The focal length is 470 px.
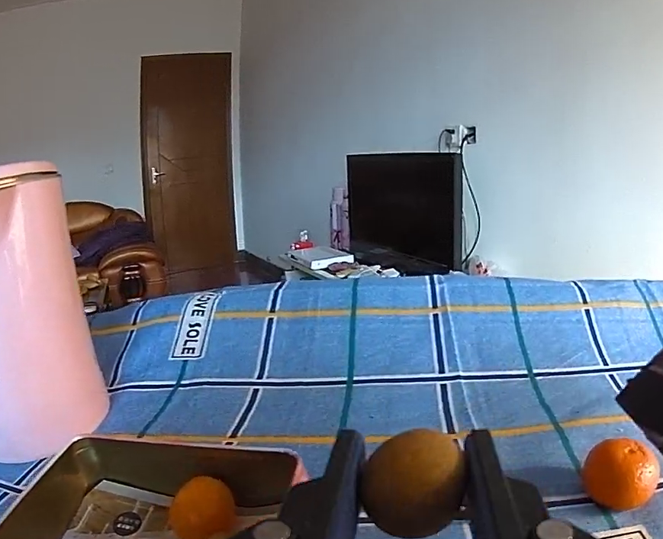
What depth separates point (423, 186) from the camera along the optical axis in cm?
176.5

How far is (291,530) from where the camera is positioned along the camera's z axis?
7.5 cm

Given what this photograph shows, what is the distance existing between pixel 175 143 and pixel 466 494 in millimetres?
4482

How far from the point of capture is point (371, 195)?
2.106m

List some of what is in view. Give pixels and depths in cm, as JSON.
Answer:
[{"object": "round brownish-green fruit", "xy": [413, 482], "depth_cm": 9.6}, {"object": "tall pink kettle", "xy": [17, 312], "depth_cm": 28.3}, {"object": "orange", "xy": [202, 508], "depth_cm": 20.4}]

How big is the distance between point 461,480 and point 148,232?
12.203 ft

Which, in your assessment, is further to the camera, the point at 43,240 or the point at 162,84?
the point at 162,84

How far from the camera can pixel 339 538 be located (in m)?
0.077

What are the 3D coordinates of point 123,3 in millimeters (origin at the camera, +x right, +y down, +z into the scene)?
(-2021, -2480, 3518)

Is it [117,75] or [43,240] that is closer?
[43,240]

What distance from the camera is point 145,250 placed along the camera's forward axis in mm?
3195

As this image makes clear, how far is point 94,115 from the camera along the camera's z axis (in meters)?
3.648

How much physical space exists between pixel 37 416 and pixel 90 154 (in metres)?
4.080

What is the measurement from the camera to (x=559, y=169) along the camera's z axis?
139.1cm

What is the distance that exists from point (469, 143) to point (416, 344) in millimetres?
1525

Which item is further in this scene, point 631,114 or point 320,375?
point 631,114

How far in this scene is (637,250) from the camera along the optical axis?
117.6cm

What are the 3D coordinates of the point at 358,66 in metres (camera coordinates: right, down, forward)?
(0.109, -1.120, 2.397)
